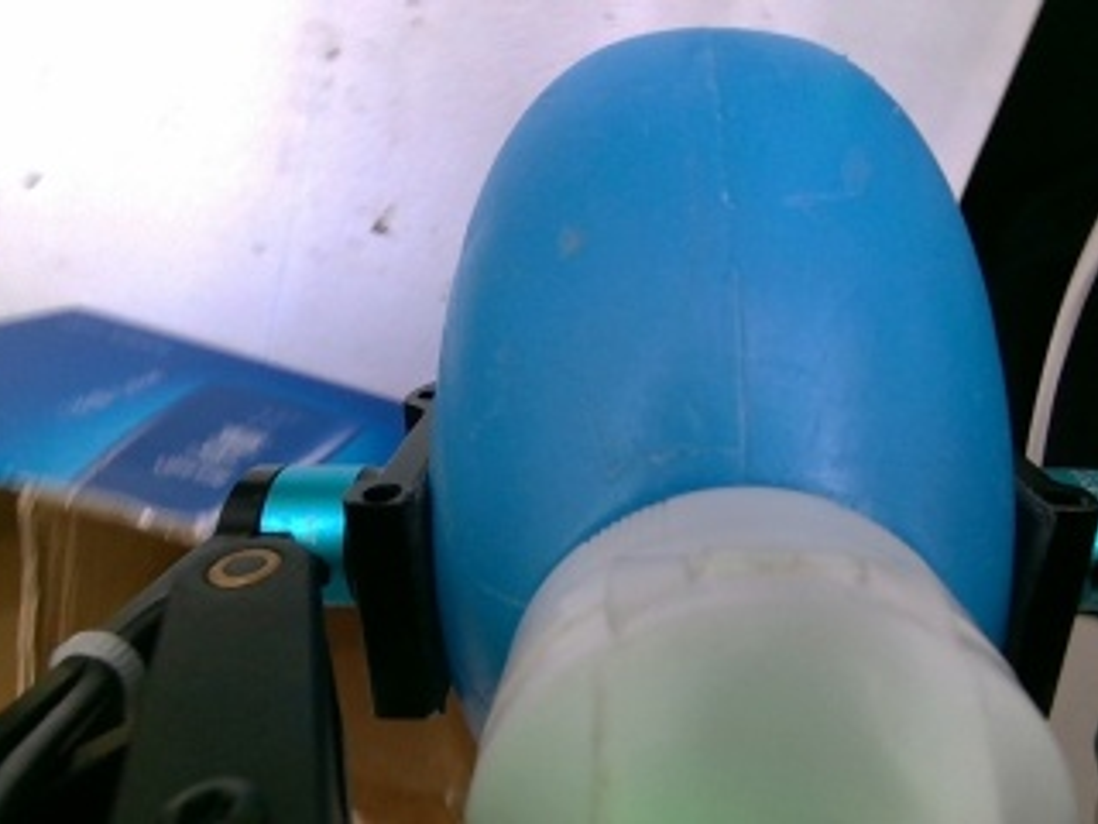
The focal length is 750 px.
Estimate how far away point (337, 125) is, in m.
0.328
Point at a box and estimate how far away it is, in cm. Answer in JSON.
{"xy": [84, 427], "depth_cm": 24.0}
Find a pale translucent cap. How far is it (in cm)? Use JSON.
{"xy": [760, 678], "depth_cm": 5.3}
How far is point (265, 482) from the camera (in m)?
0.091
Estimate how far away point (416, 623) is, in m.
0.085
